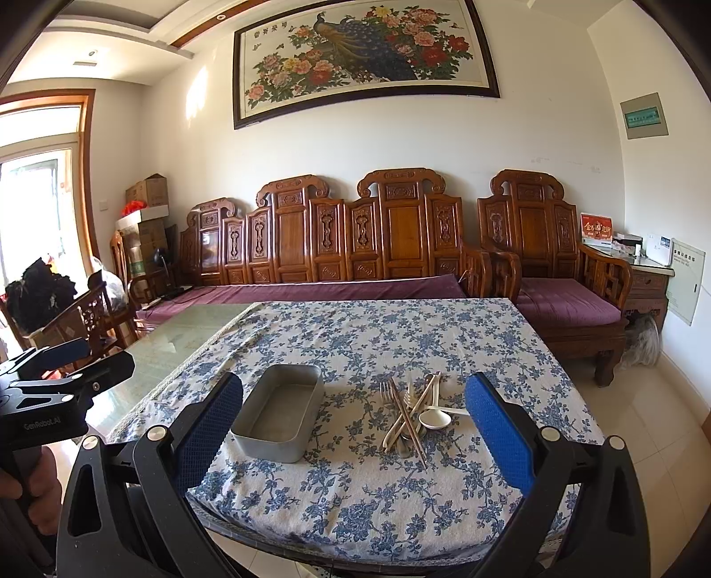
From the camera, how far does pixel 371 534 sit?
0.249 m

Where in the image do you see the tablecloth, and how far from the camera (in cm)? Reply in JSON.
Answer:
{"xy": [400, 337], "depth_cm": 72.7}

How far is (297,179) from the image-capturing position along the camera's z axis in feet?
5.320

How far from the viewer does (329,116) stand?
4.803ft

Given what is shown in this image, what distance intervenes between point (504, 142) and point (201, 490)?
6.497 ft

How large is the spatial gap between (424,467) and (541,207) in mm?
1634

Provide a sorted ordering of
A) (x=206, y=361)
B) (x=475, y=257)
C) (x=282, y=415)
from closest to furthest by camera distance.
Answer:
1. (x=282, y=415)
2. (x=206, y=361)
3. (x=475, y=257)

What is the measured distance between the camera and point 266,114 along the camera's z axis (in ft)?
4.943

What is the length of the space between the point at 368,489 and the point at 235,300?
1398 millimetres

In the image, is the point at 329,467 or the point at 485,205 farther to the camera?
the point at 485,205

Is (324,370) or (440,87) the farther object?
(440,87)

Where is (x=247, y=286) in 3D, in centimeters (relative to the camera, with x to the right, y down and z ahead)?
(-70.9, -8.7, 172.6)

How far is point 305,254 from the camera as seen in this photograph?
66.81 inches

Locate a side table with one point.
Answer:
(645, 275)

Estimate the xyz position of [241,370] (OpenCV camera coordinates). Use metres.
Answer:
(-0.283, 0.177, 0.633)

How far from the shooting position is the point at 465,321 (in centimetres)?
76.8

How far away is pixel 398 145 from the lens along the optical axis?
1457 mm

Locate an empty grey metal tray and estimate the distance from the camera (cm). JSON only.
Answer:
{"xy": [279, 413], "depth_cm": 48.5}

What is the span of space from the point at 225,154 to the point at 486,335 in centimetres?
202.8

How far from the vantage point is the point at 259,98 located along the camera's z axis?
1465 millimetres
